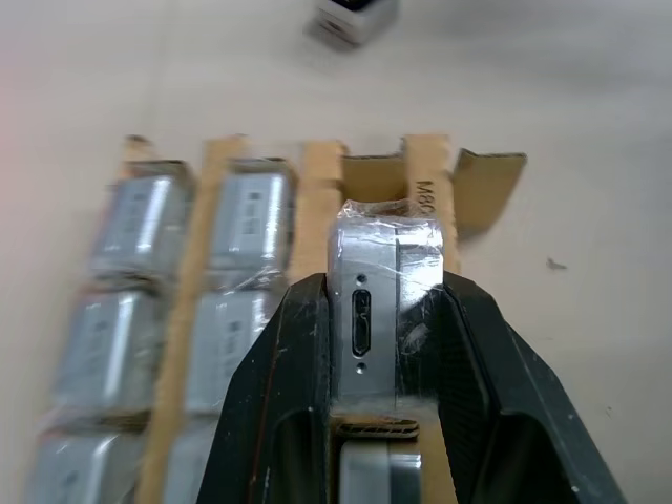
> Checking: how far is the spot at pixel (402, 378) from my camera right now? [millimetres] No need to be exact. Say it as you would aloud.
Eighty-one millimetres.
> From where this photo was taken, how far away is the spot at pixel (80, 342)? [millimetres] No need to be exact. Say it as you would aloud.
One hundred twenty-nine millimetres.
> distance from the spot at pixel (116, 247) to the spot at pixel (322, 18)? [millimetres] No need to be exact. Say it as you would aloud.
One hundred eighty-eight millimetres.
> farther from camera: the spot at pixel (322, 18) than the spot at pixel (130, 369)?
Yes.
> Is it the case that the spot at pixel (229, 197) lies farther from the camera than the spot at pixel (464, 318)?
Yes.
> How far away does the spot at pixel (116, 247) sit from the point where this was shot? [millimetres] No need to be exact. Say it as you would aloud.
One hundred forty-six millimetres.
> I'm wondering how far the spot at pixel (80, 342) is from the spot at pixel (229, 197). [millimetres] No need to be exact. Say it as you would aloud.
Sixty-eight millimetres.
